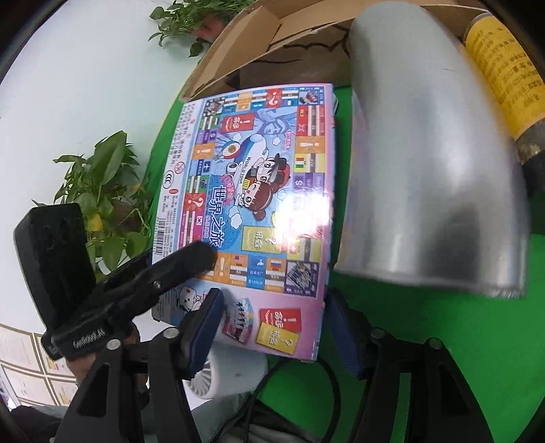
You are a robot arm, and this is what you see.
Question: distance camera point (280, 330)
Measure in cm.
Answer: 11.1 cm.

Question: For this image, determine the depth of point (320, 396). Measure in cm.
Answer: 13.7 cm.

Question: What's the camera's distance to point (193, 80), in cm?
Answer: 25.1 cm.

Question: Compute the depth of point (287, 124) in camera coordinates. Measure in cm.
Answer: 11.9 cm.

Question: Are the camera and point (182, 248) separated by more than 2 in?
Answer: Yes.

